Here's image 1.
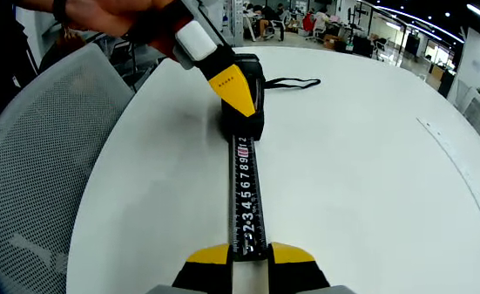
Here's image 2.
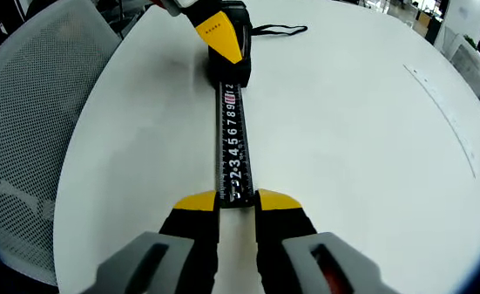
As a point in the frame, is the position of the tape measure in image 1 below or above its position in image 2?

below

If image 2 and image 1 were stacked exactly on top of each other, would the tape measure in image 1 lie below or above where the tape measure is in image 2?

below

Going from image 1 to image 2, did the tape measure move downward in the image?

no

